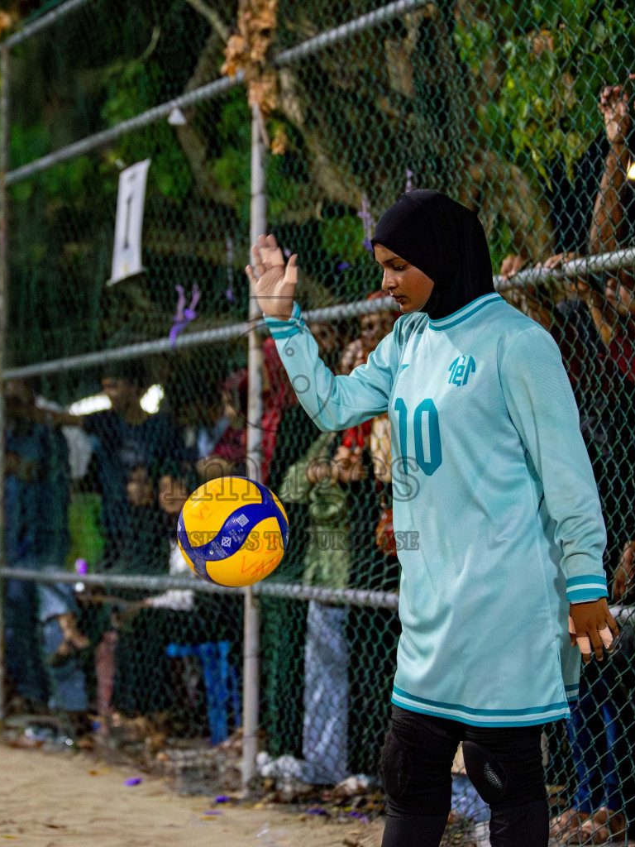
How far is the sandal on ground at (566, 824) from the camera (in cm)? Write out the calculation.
Endpoints: (574, 808), (550, 837)
Actual span ≈ 13.7 cm
Span in pixels = sqrt((574 - 550)^2 + (837 - 808)^2) = 38 px
Focal length ≈ 2650 px
Distance = focal length * actual span / span in pixels = 2650 * 13.7 / 38 = 955.4 cm
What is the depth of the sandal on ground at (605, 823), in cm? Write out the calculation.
Endpoints: (578, 829), (627, 828)
Actual span ≈ 17.5 cm
Span in pixels = sqrt((627 - 578)^2 + (829 - 828)^2) = 49 px
Distance = focal length * actual span / span in pixels = 2650 * 17.5 / 49 = 946.4 cm
